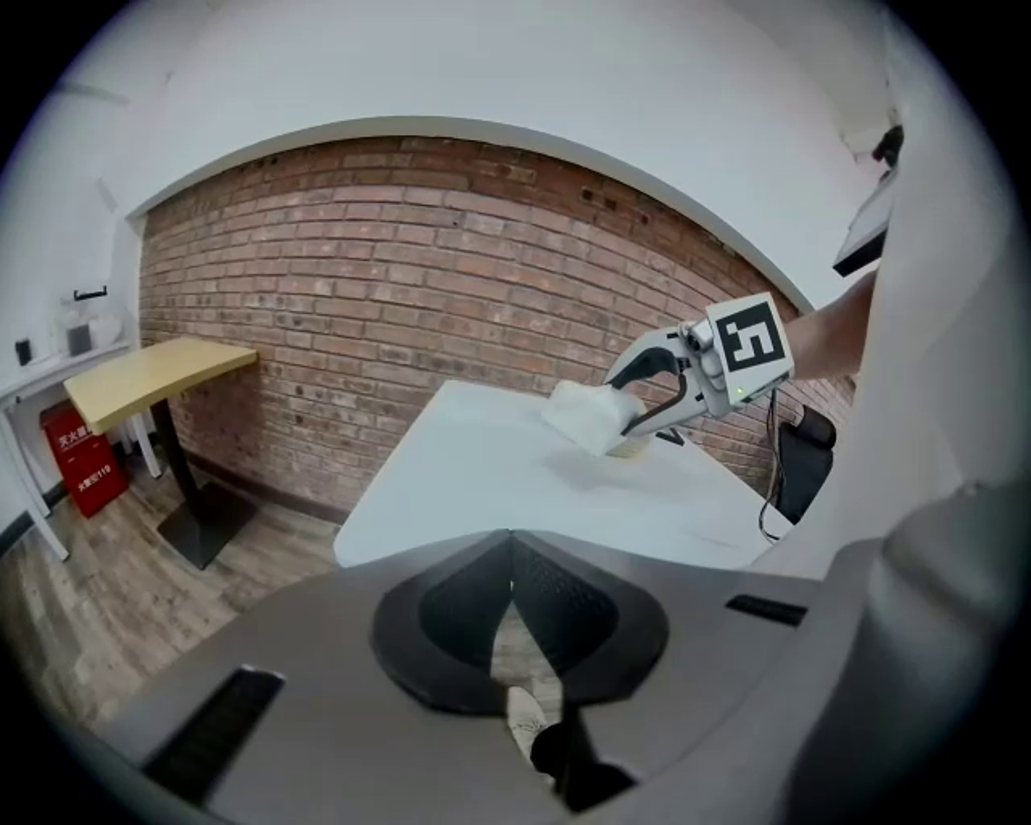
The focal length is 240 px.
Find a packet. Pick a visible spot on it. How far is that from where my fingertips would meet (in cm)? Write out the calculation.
Where the fingertips would meet: pixel (531, 525), depth: about 11.0 cm
Packet: pixel (588, 418), depth: about 26.6 cm
Forward = object depth - fingertip depth = 26.6 - 11.0 = 15.6 cm
Right of the fingertips: about 7.5 cm
Down from the fingertips: about -4.8 cm
Straight-line distance = sqrt(forward^2 + right^2 + down^2) = sqrt(15.6^2 + 7.5^2 + (-4.8)^2) = 18.0 cm
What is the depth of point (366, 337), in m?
0.661
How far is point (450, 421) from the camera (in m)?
0.458
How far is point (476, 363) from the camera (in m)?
0.717
